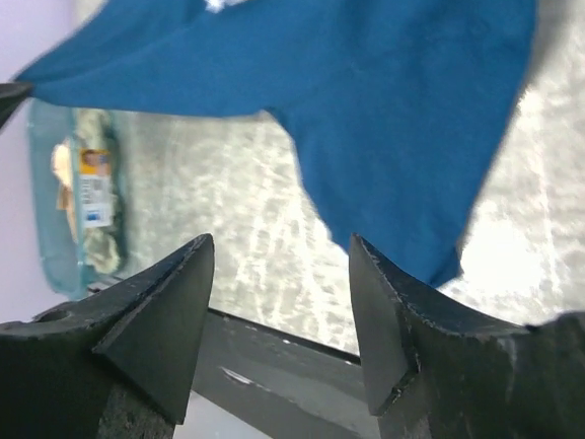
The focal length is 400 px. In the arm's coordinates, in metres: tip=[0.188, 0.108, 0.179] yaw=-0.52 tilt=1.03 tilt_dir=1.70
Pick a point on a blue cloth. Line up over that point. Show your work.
Blue cloth: pixel (388, 61)
Going straight down, the gripper lands at: (469, 198)
Gap right in the picture ≈ -0.052 m
Gap up in the picture ≈ 0.093 m
Picture right, in the arm's axes = (cos(yaw), sin(yaw)) = (cos(-0.52), sin(-0.52)) = (0.868, -0.497)
Picture up, in the arm's axes = (-sin(yaw), cos(yaw)) = (0.497, 0.868)
Move = gap right × picture right + gap up × picture up = -0.052 × (0.868, -0.497) + 0.093 × (0.497, 0.868) = (0.001, 0.107) m
Target = tip + move = (0.188, 0.108) + (0.001, 0.107) = (0.189, 0.215) m
Length of the move = √(0.001² + 0.107²) = 0.107 m
Lined up already (within 0.02 m)? 0.107 ≥ 0.02, so no
